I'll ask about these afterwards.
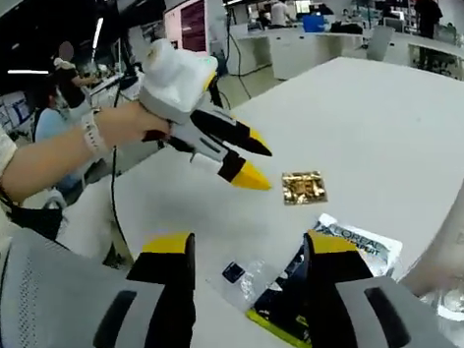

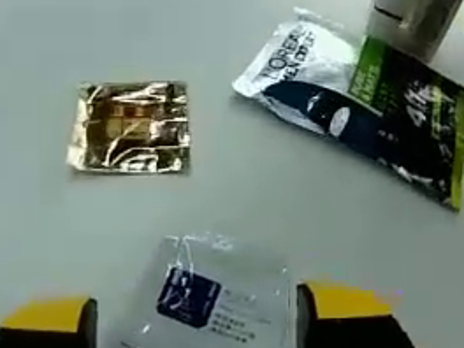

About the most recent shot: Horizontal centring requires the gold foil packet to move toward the right.
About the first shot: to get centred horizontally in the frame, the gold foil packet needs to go left.
